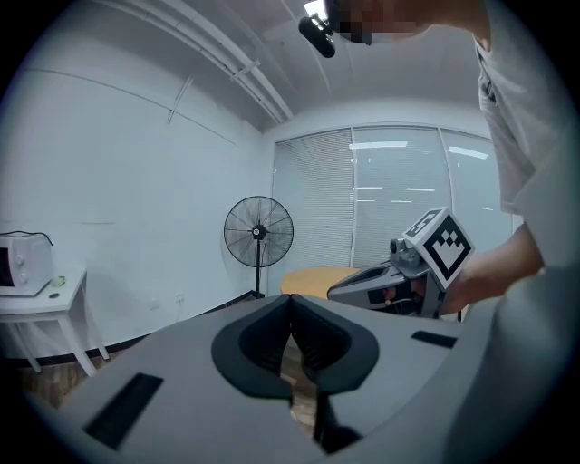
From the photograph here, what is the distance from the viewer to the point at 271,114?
5.329 feet

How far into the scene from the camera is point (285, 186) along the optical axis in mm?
1811

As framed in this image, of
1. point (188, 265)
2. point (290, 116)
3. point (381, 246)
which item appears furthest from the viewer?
point (290, 116)

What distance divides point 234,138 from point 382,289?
6.782ft

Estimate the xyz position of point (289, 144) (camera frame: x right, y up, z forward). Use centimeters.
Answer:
(-1.1, 123.6, 176.1)

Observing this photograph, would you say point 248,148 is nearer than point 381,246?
No

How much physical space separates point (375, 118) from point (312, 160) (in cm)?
99.7

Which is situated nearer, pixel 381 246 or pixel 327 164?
pixel 381 246

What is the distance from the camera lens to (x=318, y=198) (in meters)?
1.62

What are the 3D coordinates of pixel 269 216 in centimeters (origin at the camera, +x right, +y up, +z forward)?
(-23.9, 17.6, 156.1)

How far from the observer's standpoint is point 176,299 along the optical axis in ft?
3.44

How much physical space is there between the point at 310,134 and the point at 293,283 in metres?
1.82

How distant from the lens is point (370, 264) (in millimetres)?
1365

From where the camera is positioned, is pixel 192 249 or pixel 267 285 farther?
pixel 267 285

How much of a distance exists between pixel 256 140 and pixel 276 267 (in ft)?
6.42

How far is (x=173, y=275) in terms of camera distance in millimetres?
1046

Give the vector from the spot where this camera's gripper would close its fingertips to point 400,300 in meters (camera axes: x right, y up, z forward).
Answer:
(0.113, -0.023, 0.009)

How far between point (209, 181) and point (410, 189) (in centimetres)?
218.1

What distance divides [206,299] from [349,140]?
254.3cm

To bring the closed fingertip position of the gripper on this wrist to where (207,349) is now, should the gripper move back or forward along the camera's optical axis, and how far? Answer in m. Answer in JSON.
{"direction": "back", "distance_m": 0.062}

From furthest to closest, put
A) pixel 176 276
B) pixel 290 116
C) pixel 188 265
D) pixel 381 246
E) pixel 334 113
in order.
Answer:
pixel 290 116, pixel 334 113, pixel 381 246, pixel 188 265, pixel 176 276

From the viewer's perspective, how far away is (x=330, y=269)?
127.9cm

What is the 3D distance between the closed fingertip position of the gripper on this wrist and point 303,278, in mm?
965

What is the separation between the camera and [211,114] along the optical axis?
117.3 cm

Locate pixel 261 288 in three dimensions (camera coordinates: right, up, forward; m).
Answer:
(-0.440, -0.876, 1.981)

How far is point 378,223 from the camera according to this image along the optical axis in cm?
132.8

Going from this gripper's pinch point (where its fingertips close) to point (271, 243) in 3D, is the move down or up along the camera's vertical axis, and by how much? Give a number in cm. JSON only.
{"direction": "down", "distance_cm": 8.7}
